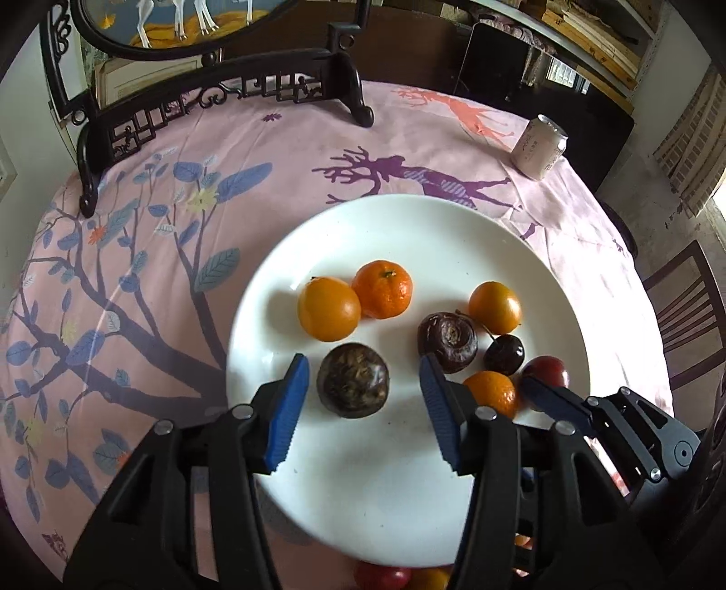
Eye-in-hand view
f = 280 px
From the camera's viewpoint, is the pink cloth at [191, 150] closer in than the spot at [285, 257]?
no
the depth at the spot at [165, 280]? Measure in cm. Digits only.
17.9
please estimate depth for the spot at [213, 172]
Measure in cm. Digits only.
23.5
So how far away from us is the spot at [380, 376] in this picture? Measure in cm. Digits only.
14.5
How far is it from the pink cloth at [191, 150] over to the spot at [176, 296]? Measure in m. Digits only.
0.194
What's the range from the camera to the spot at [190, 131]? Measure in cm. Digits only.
27.2
